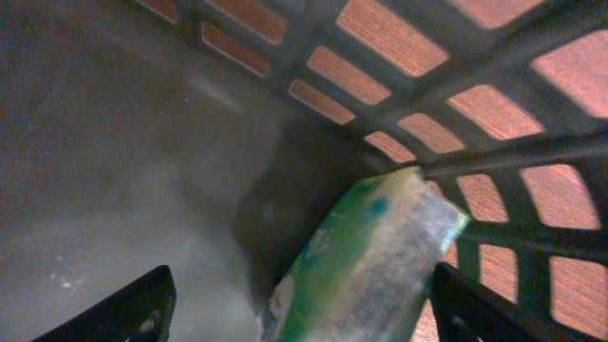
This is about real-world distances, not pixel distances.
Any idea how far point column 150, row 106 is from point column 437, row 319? I'd say 0.125 m.
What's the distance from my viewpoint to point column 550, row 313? Its depth is about 0.086 m.
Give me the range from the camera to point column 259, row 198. Approximately 0.130 m.
